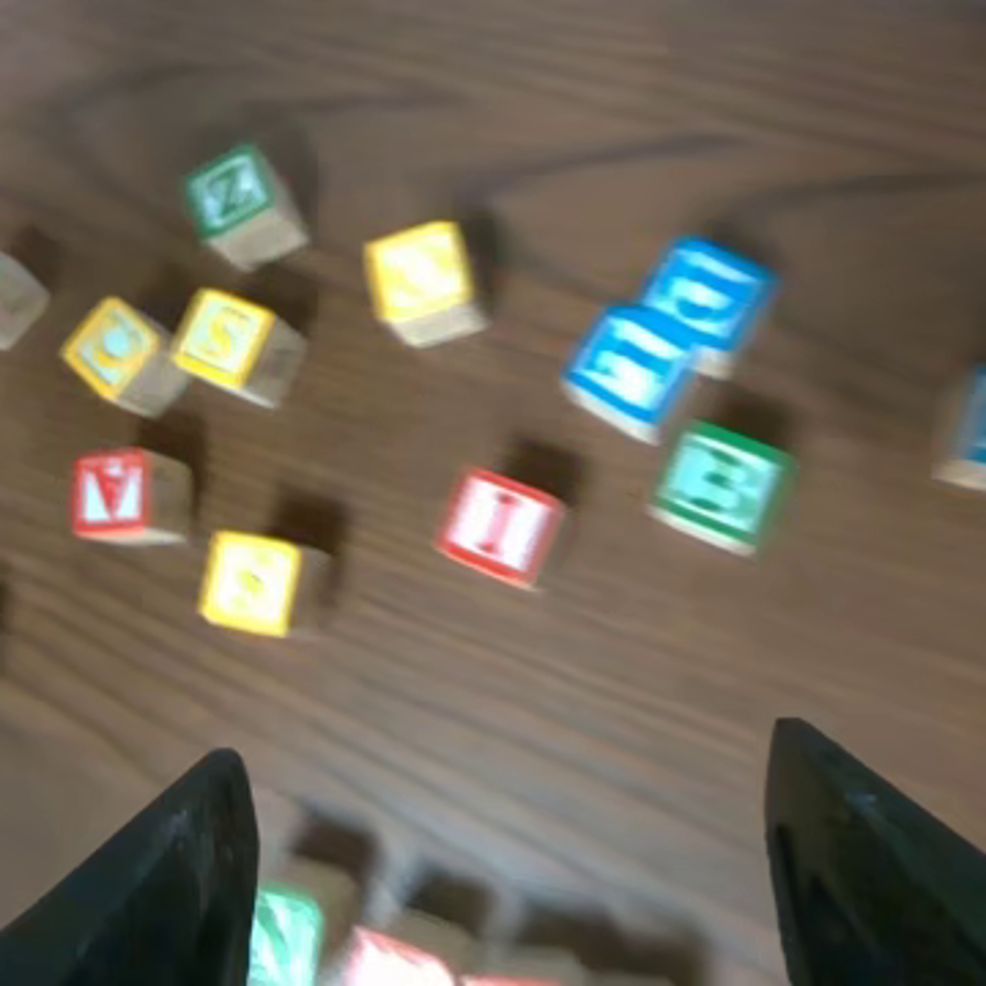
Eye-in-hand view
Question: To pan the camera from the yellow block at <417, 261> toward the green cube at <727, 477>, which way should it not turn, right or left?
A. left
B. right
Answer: A

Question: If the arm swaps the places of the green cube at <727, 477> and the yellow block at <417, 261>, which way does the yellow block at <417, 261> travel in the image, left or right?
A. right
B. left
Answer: A

